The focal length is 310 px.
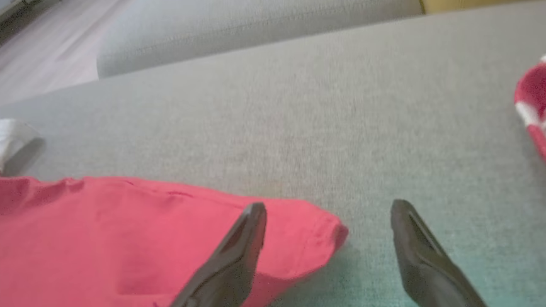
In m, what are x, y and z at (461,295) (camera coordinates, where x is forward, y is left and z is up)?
(0.062, -0.042, -0.032)

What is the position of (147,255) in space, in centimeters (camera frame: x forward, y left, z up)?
(16.4, 6.3, -5.2)

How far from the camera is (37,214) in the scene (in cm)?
22.0

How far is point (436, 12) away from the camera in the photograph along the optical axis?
17.33 inches

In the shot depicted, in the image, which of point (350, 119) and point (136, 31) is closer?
point (350, 119)

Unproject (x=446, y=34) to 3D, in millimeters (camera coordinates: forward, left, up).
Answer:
(246, -143, 99)

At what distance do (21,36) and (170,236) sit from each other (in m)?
2.82

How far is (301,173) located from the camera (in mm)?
175

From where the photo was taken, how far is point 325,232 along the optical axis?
12.4 cm

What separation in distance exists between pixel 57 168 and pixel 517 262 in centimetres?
30.2

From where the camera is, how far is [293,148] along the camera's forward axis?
191mm

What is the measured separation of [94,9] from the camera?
7.542ft

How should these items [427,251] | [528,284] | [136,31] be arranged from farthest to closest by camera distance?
[136,31] > [528,284] > [427,251]

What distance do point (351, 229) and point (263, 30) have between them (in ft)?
1.37

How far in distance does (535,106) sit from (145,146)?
24.6 centimetres

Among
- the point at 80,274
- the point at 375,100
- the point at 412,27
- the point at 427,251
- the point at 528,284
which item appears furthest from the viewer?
the point at 412,27

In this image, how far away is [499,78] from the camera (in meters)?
0.18

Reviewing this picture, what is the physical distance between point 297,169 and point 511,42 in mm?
191

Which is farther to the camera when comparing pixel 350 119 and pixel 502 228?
pixel 350 119

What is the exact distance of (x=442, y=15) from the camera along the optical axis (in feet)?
0.93

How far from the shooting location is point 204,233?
0.16 m

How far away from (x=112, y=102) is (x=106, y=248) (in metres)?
0.19

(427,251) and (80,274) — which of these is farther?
(80,274)
